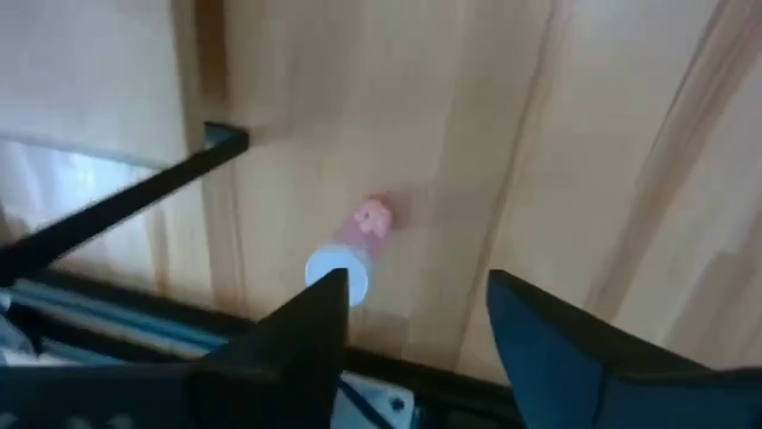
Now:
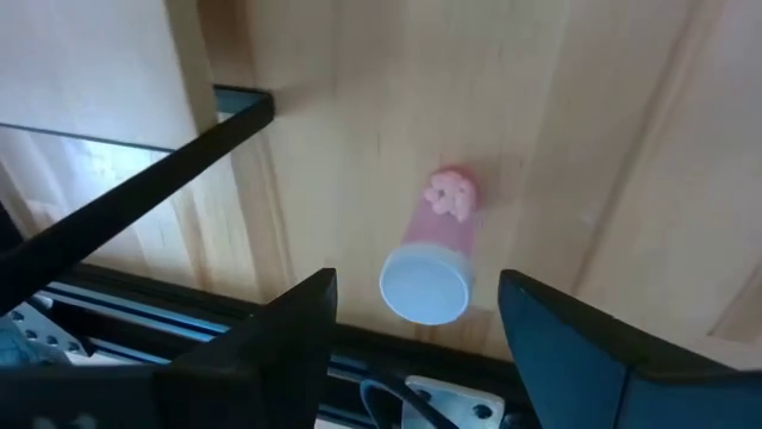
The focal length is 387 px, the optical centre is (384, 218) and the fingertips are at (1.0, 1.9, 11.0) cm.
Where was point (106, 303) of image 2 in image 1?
[68, 303]
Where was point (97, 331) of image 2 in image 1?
[50, 332]
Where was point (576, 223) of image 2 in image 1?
[468, 244]
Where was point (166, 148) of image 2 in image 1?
[156, 164]
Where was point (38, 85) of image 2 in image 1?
[55, 102]
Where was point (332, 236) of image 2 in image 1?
[281, 250]
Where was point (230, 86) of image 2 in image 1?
[215, 122]
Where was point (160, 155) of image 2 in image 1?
[143, 172]
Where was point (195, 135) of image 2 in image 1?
[186, 155]
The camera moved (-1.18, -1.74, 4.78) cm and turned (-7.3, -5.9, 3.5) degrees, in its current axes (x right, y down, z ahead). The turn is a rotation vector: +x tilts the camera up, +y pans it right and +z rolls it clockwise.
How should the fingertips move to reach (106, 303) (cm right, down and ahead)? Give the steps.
In image 1: (68, 303)
Lens distortion: small
With the camera's turn undone = (68, 303) rotated by (7.3, 5.9, -3.5) degrees = (139, 264)
Shift in y = 264 - 303 = -39 px
Pixels from centre = 264 - 218 = 46 px
Depth = (focal length * move down - pixels from centre * move ahead) / shift = (387 * (-1.74) - 46 * 4.78) / (-39) = (-673.38 - 219.88) / (-39) = -893.26 / (-39) = 22.9 cm
Right of the camera ~ -16.7 cm
Down from the camera ~ 5.1 cm
Offset = (right, down, depth) - fingertips = (-16.7, 5.1, 22.9) - (1.0, 1.9, 11.0) = (-17.7, 3.2, 11.9) cm
Between the fingers? no
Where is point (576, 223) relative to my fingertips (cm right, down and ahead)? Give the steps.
In image 1: (468, 244)
Lens distortion: small
With the camera's turn undone = (468, 244) rotated by (7.3, 5.9, -3.5) degrees = (511, 188)
Shift in x = 511 - 576 = -65 px
Pixels from centre = 511 - 384 = 127 px
Depth = (focal length * move right - pixels from centre * move ahead) / shift = (387 * (-1.18) - 127 * 4.78) / (-65) = (-456.66 - 607.06) / (-65) = -1063.72 / (-65) = 16.4 cm
Right of the camera = (x - centre x) * depth / focal length = (576 - 384) * 16.4 / 387 = 8.1 cm
Down from the camera = (y - centre y) * depth / focal length = (223 - 218) * 16.4 / 387 = 0.2 cm
Offset = (right, down, depth) - fingertips = (8.1, 0.2, 16.4) - (1.0, 1.9, 11.0) = (7.1, -1.7, 5.4) cm
Between the fingers? no
